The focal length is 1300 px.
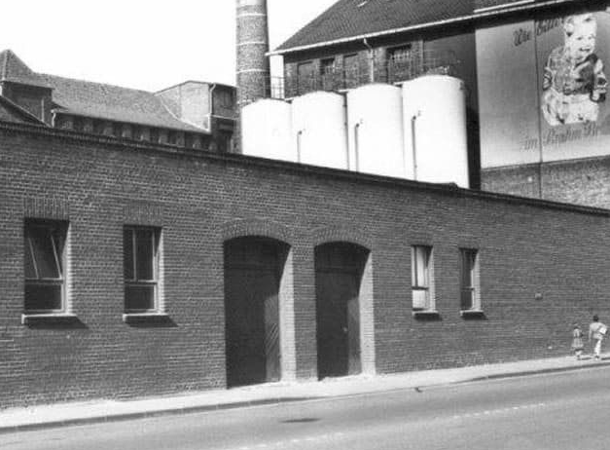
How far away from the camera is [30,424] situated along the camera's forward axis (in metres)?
18.3

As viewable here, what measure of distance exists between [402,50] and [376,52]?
178 centimetres

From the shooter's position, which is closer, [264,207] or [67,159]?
[67,159]

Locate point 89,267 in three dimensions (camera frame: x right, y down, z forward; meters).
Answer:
(-3.72, 0.73, 22.59)

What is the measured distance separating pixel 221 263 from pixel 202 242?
680 millimetres

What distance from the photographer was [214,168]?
25.3 metres

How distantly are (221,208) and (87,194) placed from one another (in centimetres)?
368

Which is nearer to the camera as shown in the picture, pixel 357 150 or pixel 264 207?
pixel 264 207

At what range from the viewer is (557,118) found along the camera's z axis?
2009 inches

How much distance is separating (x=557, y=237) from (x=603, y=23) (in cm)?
1552

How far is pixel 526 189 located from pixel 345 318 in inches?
930

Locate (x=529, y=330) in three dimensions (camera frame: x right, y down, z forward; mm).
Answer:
(6243, 2929, 36255)

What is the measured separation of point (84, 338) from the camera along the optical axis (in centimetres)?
2235

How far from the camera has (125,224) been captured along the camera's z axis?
23.4 m

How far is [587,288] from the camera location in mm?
39436

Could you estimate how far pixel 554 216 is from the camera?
37868 mm

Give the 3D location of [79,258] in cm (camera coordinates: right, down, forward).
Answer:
(-387, 57, 2238)

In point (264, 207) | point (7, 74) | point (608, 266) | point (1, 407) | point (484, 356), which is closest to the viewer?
point (1, 407)

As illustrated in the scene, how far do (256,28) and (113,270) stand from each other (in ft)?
90.3

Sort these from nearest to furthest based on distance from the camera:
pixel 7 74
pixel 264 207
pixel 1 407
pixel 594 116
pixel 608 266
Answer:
pixel 1 407, pixel 264 207, pixel 608 266, pixel 594 116, pixel 7 74

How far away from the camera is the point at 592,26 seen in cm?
5068

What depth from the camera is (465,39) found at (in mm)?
54850

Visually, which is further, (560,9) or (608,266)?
(560,9)
